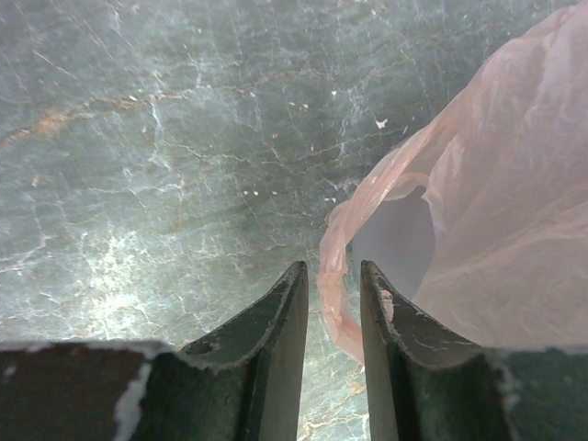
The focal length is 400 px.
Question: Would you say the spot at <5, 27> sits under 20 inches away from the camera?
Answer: yes

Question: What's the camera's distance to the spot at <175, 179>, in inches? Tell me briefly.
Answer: Approximately 11.1 inches.

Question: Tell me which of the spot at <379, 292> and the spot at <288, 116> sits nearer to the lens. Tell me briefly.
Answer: It's the spot at <379, 292>.

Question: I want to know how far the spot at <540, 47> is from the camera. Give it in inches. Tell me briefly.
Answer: Depth: 4.7 inches.

